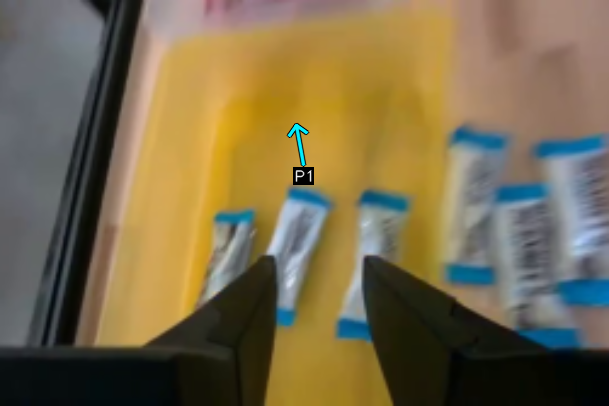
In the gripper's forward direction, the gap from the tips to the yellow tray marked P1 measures 18.7cm.
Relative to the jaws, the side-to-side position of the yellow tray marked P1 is 0.4cm to the left.
